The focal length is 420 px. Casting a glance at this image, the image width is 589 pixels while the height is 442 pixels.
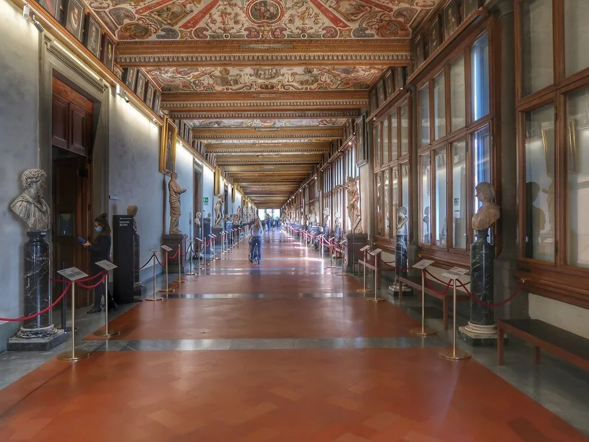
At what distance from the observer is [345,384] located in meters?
3.89

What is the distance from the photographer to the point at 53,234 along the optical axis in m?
7.62

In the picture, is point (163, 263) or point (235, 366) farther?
point (163, 263)

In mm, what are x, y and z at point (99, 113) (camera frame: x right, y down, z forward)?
(-3710, -2044, 7935)

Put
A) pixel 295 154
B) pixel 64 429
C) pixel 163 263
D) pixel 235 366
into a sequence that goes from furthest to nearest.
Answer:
pixel 295 154 > pixel 163 263 > pixel 235 366 > pixel 64 429

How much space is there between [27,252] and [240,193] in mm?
39263

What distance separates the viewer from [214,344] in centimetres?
515

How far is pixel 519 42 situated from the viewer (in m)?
5.32

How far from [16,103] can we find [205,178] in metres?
15.9

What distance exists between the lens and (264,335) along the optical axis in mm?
5567

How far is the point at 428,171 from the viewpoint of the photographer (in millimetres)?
8406

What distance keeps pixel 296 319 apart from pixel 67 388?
340 cm

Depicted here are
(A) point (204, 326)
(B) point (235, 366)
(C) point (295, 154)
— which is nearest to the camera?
(B) point (235, 366)

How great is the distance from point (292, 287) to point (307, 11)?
568 centimetres

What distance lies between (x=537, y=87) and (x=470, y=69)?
1566mm

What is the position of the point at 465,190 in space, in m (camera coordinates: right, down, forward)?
(2.74, -0.49, 6.81)

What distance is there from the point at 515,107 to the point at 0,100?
20.5ft

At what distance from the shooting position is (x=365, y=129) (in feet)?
42.2

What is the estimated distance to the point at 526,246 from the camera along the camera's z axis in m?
5.25

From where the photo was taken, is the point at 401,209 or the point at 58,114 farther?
the point at 401,209

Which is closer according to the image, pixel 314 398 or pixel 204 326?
pixel 314 398

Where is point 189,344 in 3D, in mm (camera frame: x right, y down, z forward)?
(-1305, 1526, 5182)

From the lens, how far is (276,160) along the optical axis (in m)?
25.4
